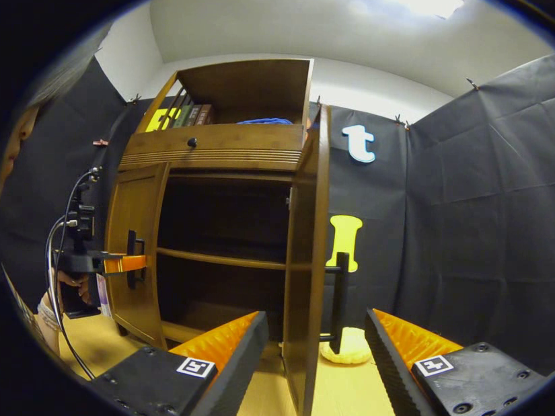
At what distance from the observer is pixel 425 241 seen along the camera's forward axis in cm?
85.7

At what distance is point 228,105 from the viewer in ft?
3.254

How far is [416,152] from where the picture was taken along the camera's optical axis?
104.7 centimetres

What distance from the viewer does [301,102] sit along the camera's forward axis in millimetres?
918

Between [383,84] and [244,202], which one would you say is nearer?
[244,202]

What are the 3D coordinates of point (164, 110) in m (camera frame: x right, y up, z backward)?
(-0.742, 0.691, -1.099)

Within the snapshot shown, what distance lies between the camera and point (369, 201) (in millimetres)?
1087

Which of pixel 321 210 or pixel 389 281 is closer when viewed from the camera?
pixel 321 210

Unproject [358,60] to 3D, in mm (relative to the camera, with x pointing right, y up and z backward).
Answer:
(1000, 2393, -2189)

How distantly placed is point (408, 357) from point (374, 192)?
1.150 meters

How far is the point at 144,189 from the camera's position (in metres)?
0.351

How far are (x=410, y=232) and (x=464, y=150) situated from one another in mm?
574

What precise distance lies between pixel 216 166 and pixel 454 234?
0.936 meters

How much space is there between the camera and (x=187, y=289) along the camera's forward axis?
2.605 ft

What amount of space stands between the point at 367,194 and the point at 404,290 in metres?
0.637

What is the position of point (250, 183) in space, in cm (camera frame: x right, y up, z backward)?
(-7.4, 7.5, -58.3)

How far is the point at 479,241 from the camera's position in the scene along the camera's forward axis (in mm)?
534

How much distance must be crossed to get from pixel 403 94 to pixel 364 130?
1.703 m

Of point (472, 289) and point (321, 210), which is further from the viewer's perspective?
point (472, 289)

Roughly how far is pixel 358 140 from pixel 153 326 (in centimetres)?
133.1

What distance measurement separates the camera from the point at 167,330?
1.525 feet

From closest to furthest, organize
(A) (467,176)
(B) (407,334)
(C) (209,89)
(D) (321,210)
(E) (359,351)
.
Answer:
(B) (407,334) < (D) (321,210) < (E) (359,351) < (A) (467,176) < (C) (209,89)

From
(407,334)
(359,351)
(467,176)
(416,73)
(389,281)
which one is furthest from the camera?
(416,73)
